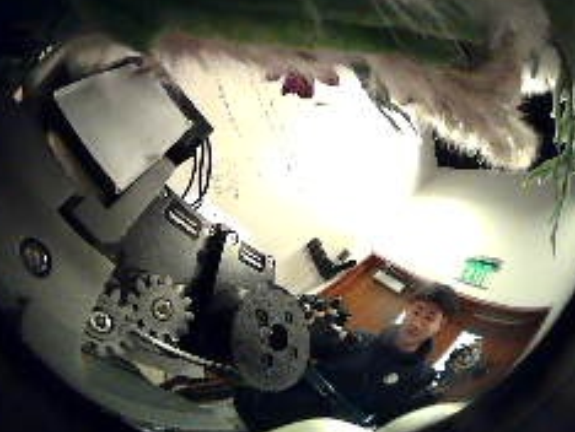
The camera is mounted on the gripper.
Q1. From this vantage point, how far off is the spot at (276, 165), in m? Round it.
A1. 1.10 meters

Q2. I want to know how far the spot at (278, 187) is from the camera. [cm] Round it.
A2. 115 centimeters

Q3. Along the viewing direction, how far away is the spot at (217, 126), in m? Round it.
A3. 0.88 meters

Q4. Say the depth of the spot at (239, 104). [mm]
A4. 883 millimeters

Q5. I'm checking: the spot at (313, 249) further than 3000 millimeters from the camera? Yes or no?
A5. no

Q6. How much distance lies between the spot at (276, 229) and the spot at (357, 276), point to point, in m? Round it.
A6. 0.79 meters

